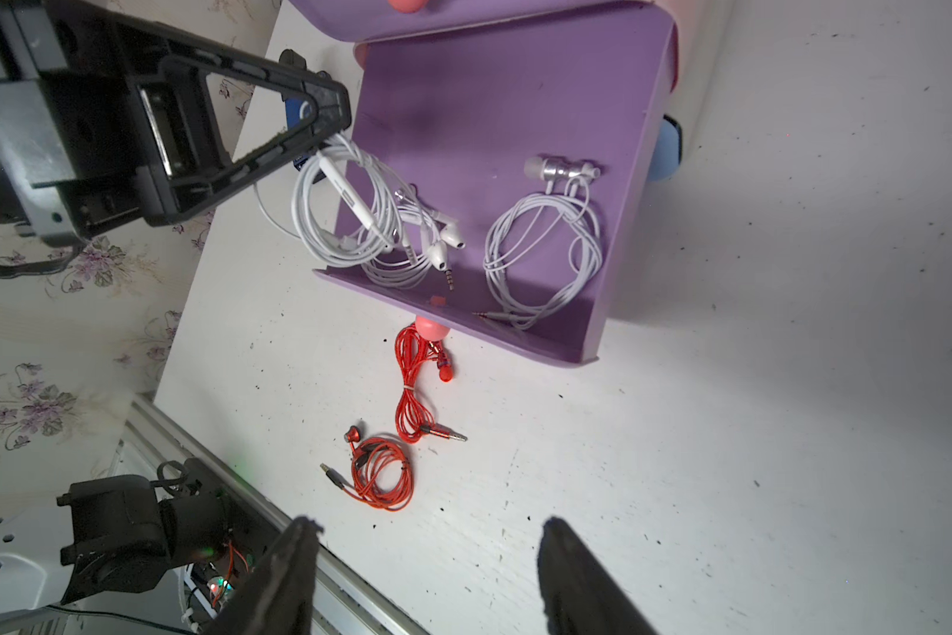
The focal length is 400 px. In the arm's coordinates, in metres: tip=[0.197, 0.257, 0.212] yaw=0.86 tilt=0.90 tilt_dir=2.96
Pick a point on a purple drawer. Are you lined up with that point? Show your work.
Purple drawer: at (473, 100)
Going straight down, the gripper lands at: (589, 474)
Gap right in the picture ≈ -0.035 m
Gap up in the picture ≈ 0.228 m
Picture right, in the arm's axes = (cos(yaw), sin(yaw)) = (cos(0.86), sin(0.86)) = (0.652, 0.758)
Picture up, in the arm's axes = (-sin(yaw), cos(yaw)) = (-0.758, 0.652)
Move = gap right × picture right + gap up × picture up = -0.035 × (0.652, 0.758) + 0.228 × (-0.758, 0.652) = (-0.196, 0.122) m
Goal = tip + move = (0.197, 0.257) + (-0.196, 0.122) = (0.001, 0.379) m
Distance to move = √((-0.196)² + 0.122²) = 0.231 m
Lined up (within 0.02 m)? 0.231 ≥ 0.02, so no
